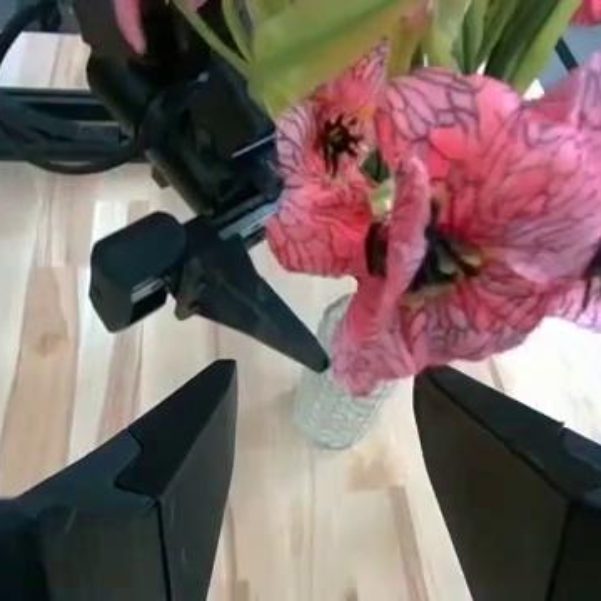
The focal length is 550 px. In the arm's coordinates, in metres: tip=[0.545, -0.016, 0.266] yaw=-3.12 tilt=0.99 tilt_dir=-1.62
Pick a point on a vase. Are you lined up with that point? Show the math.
Vase: at (336, 416)
Spot straight below the gripper: (256, 587)
Error right in the picture ≈ 0.043 m
Error up in the picture ≈ 0.088 m
Picture right, in the arm's axes = (cos(yaw), sin(yaw)) = (cos(-3.12), sin(-3.12)) = (-1.000, -0.022)
Picture up, in the arm's axes = (-sin(yaw), cos(yaw)) = (0.022, -1.000)
Move = error right * picture right + error up * picture up = 0.043 * (-1.000, -0.022) + 0.088 * (0.022, -1.000) = (-0.041, -0.089) m
Target = tip + move = (0.545, -0.016) + (-0.041, -0.089) = (0.504, -0.105) m
Distance to move = sqrt((-0.041)^2 + (-0.089)^2) = 0.098 m
Lined up (within 0.02 m)? 0.098 >= 0.02, so no
